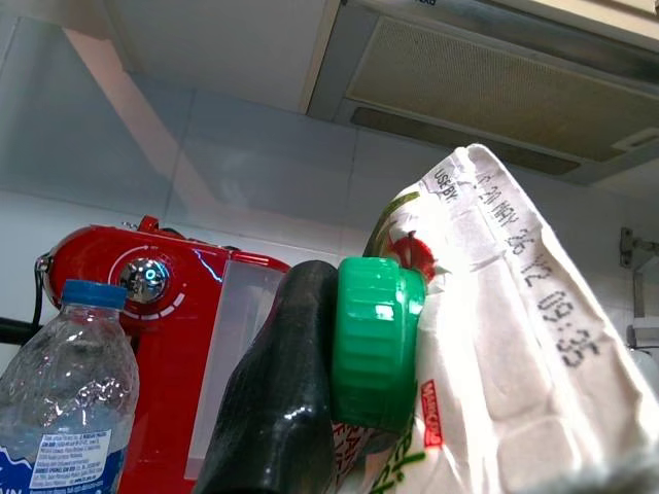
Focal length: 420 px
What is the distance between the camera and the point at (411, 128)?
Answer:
27.1 in
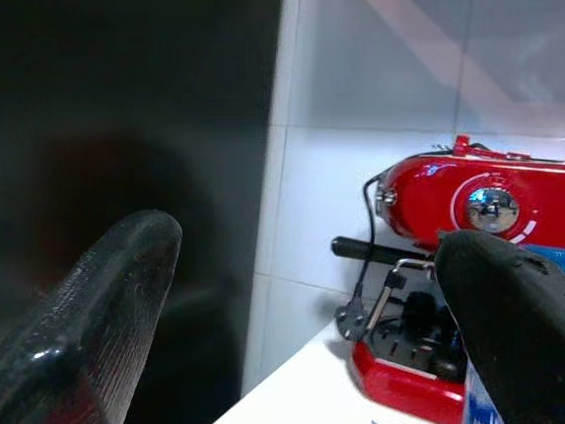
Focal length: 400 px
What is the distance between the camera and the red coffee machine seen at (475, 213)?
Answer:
15.9 in
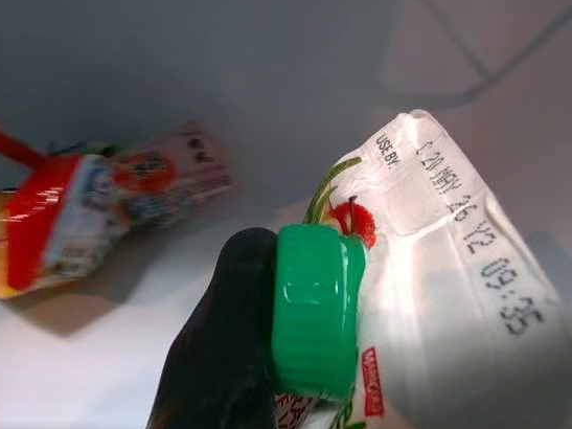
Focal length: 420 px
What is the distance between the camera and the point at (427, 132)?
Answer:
3.3 in
